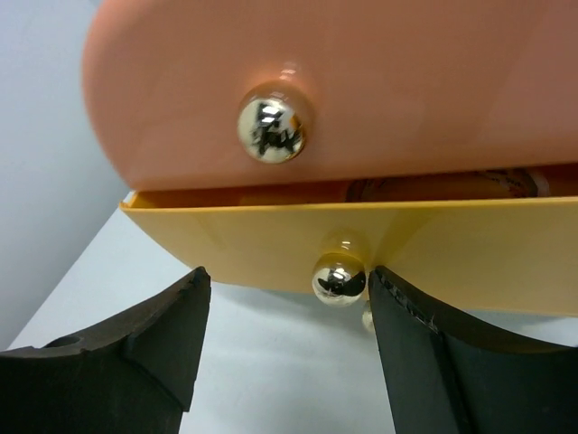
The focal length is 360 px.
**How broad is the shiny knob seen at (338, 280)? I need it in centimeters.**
2.1

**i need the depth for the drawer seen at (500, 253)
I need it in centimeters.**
11.7

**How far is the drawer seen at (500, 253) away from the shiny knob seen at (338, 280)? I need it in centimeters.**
5.6

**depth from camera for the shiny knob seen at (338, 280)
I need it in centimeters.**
13.3

